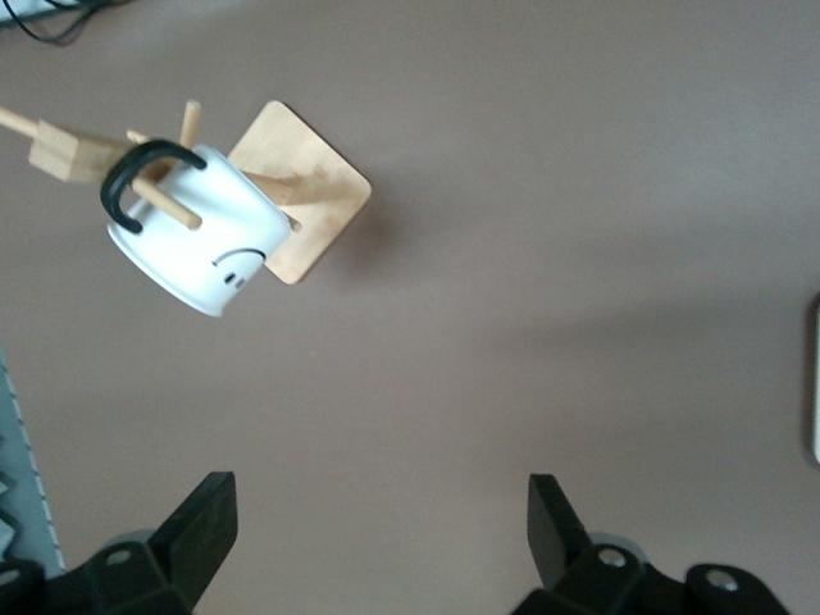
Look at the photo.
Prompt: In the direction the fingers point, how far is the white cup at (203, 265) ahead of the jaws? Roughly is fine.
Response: About 7 inches along the axis.

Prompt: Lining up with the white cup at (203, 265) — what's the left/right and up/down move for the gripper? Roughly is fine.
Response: Slide 5 inches to the left and 3 inches up.

